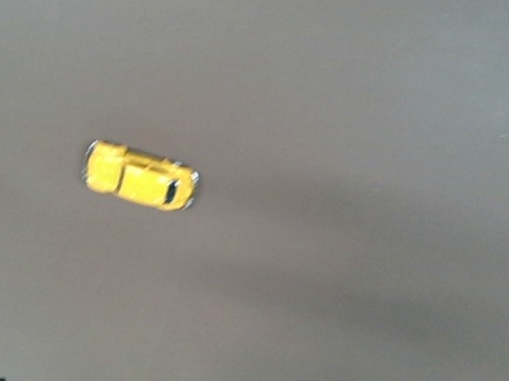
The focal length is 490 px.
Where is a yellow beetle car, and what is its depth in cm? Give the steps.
Position in the image: (141, 177)
Opposite edges: (84, 161), (195, 193)
Apparent span = √((195 - 84)² + (193 - 161)²) = 116 px
Actual span ≈ 11.3 cm
Depth = focal length · actual span / apparent span = 490 · 11.3 / 116 = 47.7 cm
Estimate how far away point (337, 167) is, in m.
0.487
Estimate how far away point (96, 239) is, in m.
0.523
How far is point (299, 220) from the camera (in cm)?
50.7
